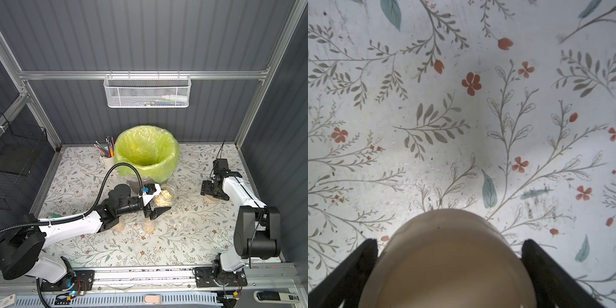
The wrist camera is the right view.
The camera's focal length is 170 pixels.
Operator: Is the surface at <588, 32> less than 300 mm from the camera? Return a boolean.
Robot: true
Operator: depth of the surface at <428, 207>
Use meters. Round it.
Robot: 0.16 m
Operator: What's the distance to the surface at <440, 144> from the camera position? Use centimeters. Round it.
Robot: 16 cm
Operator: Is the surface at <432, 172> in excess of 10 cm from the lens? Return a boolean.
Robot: true
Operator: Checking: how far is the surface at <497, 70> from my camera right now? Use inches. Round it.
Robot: 6 in
